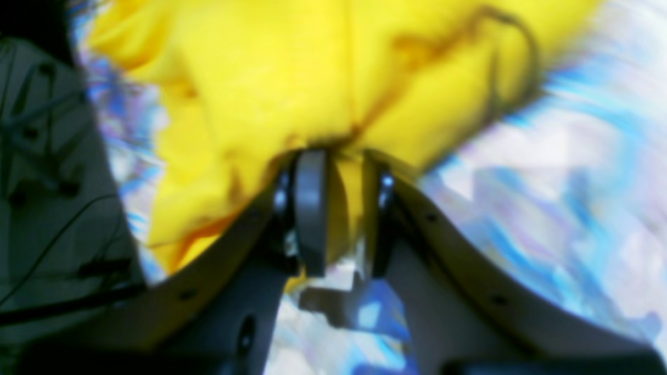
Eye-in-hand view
**Point (330,333): less than 200 mm from camera? Yes or no?**
Yes.

**From the camera's point of view, is point (340,45) or point (262,283) farther away? Answer in a sentence.**
Depth comparison of point (262,283) and point (340,45): the farther is point (340,45).

**depth of point (528,100)
Tell me briefly.**
By my estimate, point (528,100) is 141 mm from the camera.

**Tell me the distance from the camera to point (368,46). Tell me briefly.**
Measured from the camera, point (368,46) is 126 mm away.

**Guess how far point (213,293) is from the lens. Answer in a sentence.**
The estimated depth of point (213,293) from the camera is 58 mm.

**does point (629,234) sit further than 60 mm away from the lens
Yes or no?**
Yes.

